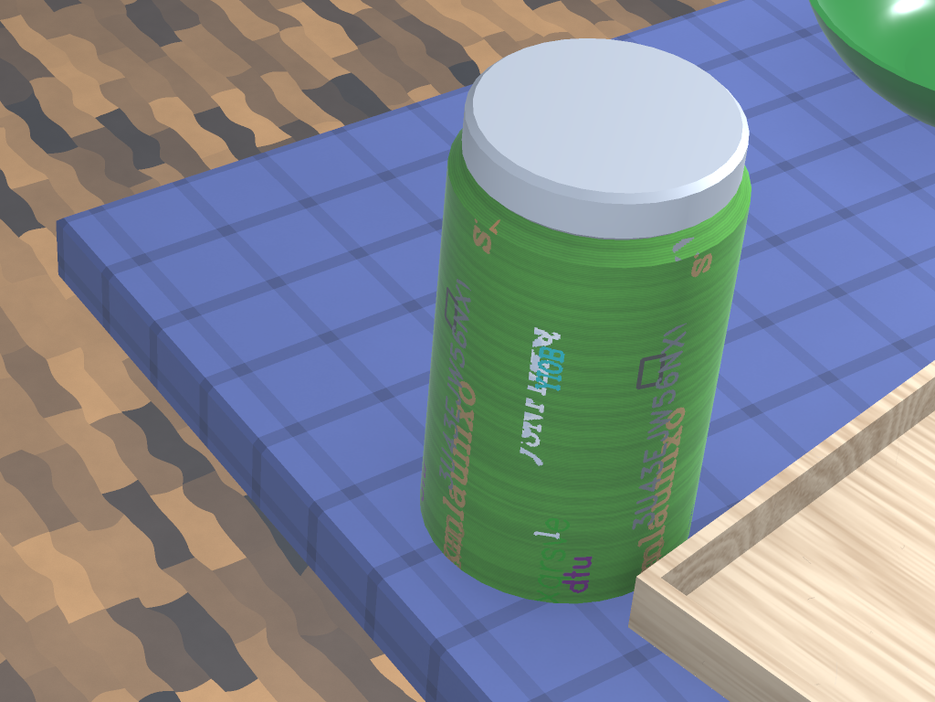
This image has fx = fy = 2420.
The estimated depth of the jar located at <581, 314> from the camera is 63 centimetres.
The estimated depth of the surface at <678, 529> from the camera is 71 centimetres.
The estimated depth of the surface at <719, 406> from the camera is 78 centimetres.
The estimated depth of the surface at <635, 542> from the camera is 69 centimetres.
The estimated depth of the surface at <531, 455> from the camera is 67 centimetres.
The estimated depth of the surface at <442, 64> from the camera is 222 centimetres.
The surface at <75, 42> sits 220 centimetres from the camera.
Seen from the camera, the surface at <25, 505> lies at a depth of 174 centimetres.
